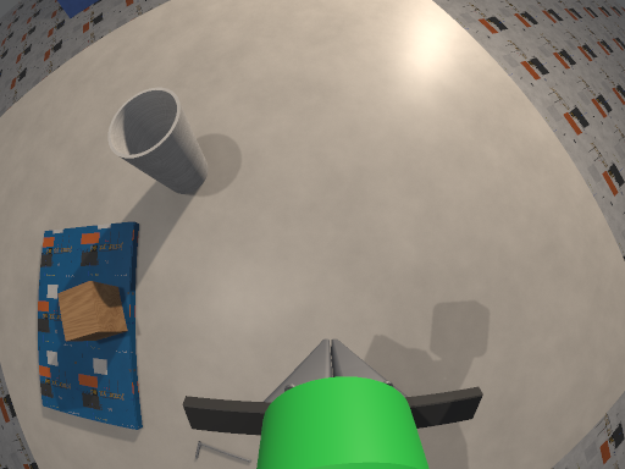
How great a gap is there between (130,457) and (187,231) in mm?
262

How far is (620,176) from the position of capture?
116.1cm

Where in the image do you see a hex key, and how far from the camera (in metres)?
[217, 450], 0.255 metres

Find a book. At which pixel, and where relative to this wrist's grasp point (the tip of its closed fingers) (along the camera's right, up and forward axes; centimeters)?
(103,362), offset (-22.9, -7.6, 11.0)

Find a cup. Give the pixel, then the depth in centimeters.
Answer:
(147, 128), 27.4 centimeters

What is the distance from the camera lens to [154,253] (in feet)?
1.02

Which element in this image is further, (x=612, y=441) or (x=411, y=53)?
(x=612, y=441)

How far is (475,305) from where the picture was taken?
0.29 m

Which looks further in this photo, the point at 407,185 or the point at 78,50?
the point at 78,50

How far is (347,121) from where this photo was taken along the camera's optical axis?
0.34 metres

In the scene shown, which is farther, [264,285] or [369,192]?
[369,192]

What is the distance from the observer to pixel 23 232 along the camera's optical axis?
32.5cm

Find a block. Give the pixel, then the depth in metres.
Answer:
(92,312), 0.238 metres

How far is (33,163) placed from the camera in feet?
1.16

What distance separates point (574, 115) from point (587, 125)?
0.340 ft

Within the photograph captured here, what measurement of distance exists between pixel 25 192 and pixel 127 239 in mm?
242

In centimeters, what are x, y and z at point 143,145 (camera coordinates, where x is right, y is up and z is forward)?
(-16.6, 8.7, 28.0)

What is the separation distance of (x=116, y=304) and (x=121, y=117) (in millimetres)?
180

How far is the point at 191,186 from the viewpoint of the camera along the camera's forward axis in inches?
12.30

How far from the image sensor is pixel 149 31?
0.41 meters

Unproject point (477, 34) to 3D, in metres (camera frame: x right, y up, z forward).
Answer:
(0.924, 1.115, 1.399)
